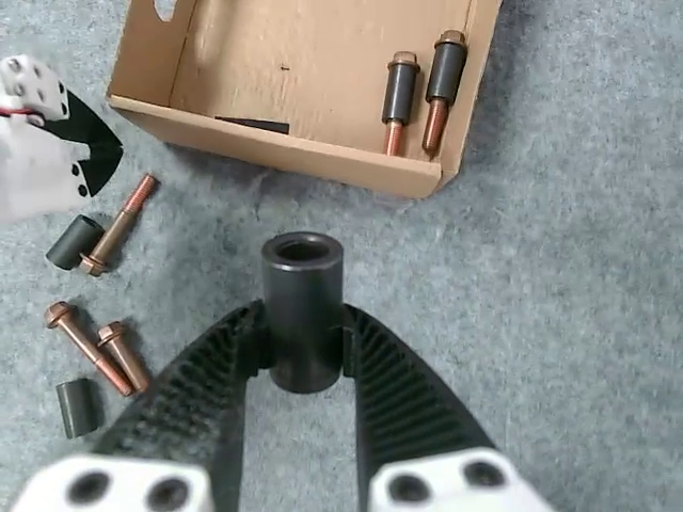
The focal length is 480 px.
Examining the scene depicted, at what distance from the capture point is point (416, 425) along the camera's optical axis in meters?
0.092

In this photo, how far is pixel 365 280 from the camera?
0.310 metres

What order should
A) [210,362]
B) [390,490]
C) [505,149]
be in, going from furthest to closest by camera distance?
[505,149] > [210,362] > [390,490]

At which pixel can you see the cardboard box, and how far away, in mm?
(212, 64), 334 mm

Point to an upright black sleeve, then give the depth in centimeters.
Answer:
[302,282], 11.8 centimeters

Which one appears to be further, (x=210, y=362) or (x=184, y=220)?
(x=184, y=220)

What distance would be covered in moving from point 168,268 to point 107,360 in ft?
0.229

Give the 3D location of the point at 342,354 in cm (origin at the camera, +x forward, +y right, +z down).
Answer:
(13.4, 0.2, 2.9)

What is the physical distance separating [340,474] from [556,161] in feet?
0.787

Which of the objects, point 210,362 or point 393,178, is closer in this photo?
point 210,362

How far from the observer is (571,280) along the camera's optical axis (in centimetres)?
30.3

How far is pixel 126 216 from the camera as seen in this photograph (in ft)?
1.049

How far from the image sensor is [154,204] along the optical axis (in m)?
0.328

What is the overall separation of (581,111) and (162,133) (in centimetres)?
26.5

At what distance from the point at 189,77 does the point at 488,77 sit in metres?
0.201

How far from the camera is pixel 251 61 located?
332 millimetres

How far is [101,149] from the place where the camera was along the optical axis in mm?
249

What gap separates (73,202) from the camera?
22.5cm

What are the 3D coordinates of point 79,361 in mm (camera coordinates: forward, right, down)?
(325, -170, 74)
